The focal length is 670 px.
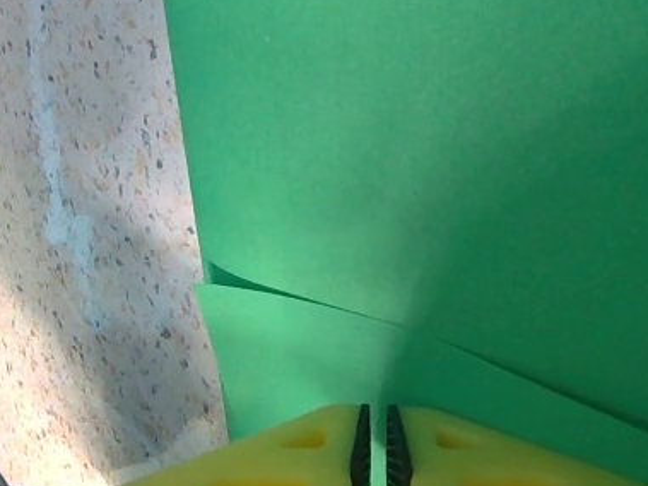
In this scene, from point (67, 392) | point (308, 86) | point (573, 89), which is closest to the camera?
point (573, 89)

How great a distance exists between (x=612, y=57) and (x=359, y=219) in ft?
0.136

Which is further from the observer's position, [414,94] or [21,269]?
[21,269]

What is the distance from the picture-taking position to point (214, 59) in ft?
0.347

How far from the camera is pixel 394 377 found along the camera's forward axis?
0.095m

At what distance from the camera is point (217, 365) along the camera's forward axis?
12.9 centimetres

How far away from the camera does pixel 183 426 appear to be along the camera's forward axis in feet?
0.494

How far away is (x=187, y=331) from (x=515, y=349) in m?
0.078

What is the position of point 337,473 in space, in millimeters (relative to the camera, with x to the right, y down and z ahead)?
(2, 23, 71)

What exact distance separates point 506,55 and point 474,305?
30mm

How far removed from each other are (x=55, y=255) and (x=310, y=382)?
4.02 inches

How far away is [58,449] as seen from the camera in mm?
225

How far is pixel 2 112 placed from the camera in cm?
18.6

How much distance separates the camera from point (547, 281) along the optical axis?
0.072 meters

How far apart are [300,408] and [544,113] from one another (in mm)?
68

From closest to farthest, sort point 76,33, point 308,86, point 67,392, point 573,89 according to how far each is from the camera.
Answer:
point 573,89 < point 308,86 < point 76,33 < point 67,392

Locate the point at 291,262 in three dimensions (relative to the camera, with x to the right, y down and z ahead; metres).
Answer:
(-0.005, 0.003, 0.105)

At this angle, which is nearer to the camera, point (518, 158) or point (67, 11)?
point (518, 158)

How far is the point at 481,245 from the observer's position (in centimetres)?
7.7

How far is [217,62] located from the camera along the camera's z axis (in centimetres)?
10.5

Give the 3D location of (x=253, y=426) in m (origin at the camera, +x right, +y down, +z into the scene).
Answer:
(-0.013, 0.033, 0.126)

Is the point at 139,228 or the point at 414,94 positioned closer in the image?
the point at 414,94

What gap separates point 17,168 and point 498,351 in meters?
0.154
